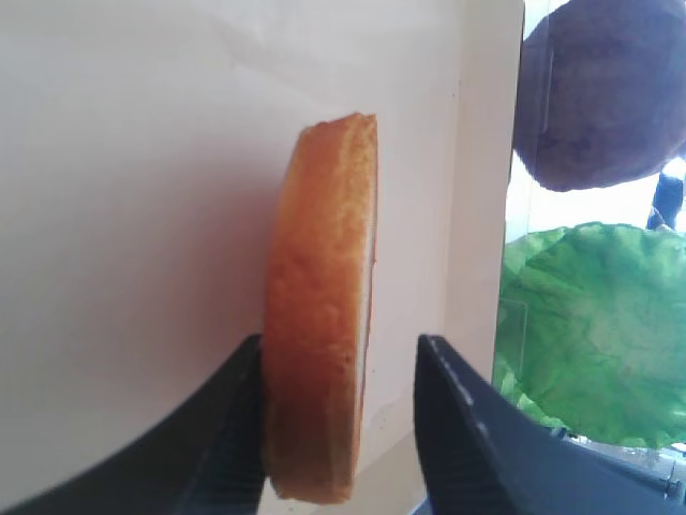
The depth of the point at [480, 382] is 0.094 meters.
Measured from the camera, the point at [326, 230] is 0.092 meters away.
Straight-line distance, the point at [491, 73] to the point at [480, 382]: 0.173 meters.
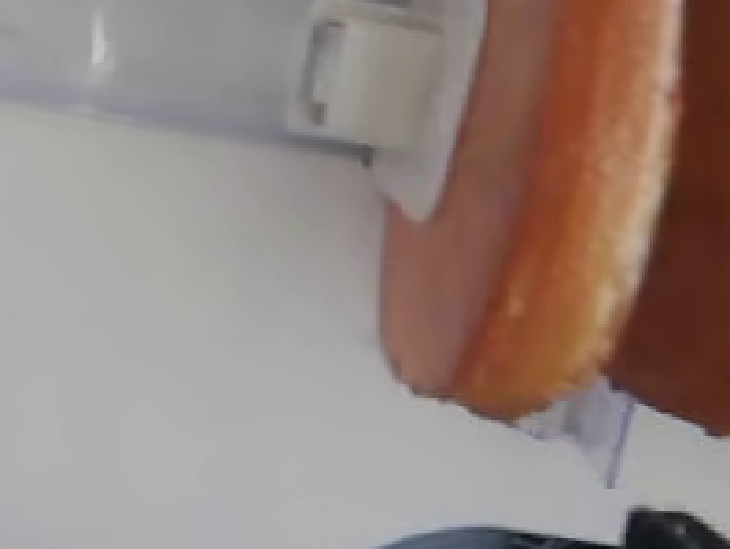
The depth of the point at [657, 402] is 0.226 meters.
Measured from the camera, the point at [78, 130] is 0.255 meters away.
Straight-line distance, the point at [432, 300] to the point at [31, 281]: 0.096 meters.
